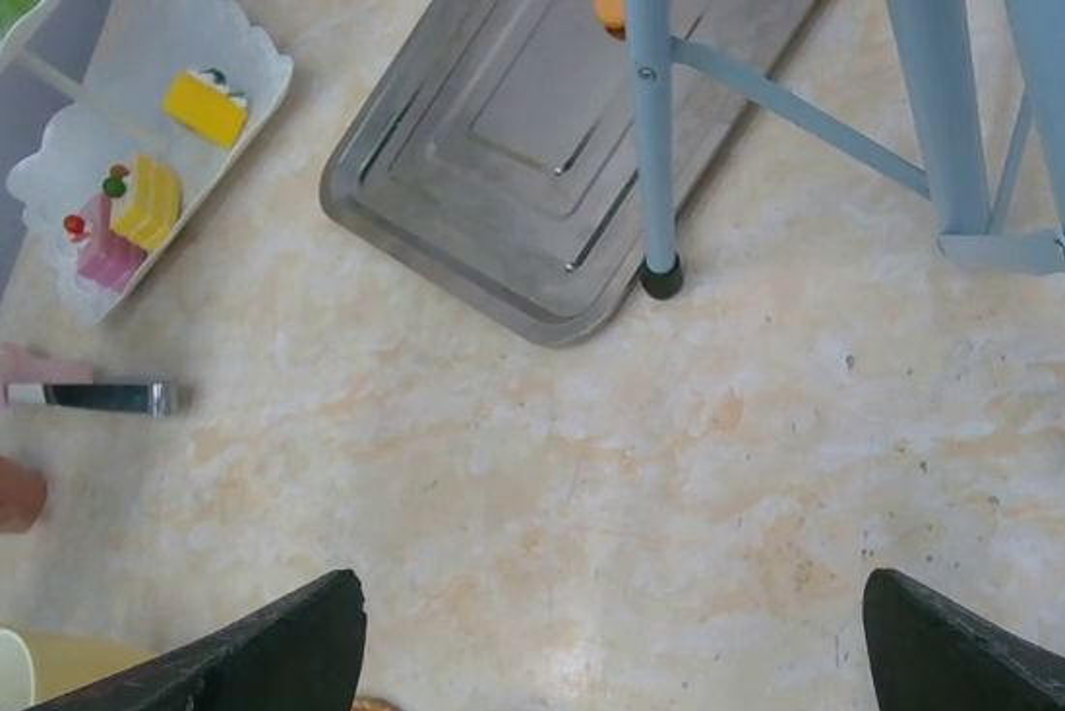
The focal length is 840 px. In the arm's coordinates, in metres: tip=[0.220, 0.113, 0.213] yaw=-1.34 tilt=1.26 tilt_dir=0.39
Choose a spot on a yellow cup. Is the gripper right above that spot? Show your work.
Yellow cup: at (16, 667)
Where the gripper would land: (855, 688)
Gap right in the image ≈ -0.383 m
Gap up in the image ≈ 0.016 m
Image right, in the arm's axes = (cos(yaw), sin(yaw)) = (cos(-1.34), sin(-1.34)) = (0.229, -0.973)
Image up, in the arm's axes = (-sin(yaw), cos(yaw)) = (0.973, 0.229)
Move = gap right * image right + gap up * image up = -0.383 * (0.229, -0.973) + 0.016 * (0.973, 0.229) = (-0.072, 0.376) m
Goal = tip + move = (0.220, 0.113) + (-0.072, 0.376) = (0.148, 0.489) m
Length of the move = sqrt((-0.072)^2 + 0.376^2) = 0.383 m
Lined up (within 0.02 m)? 0.383 >= 0.02, so no
